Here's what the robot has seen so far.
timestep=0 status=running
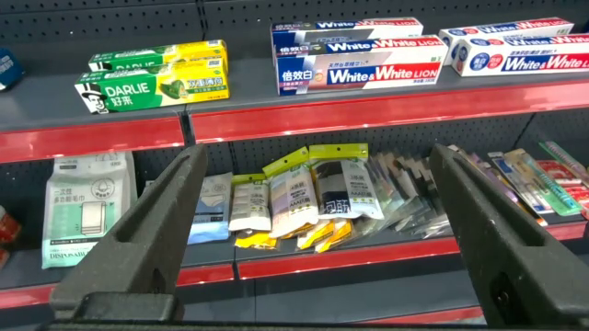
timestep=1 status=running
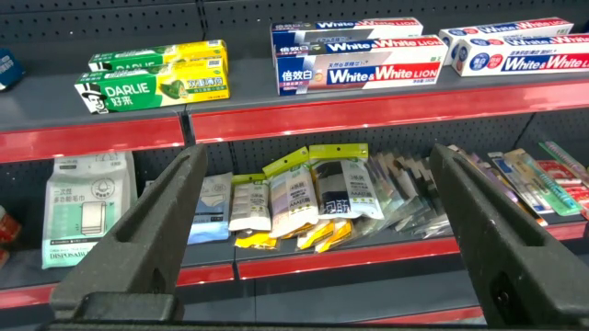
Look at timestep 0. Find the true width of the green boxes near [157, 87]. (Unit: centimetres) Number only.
5.0
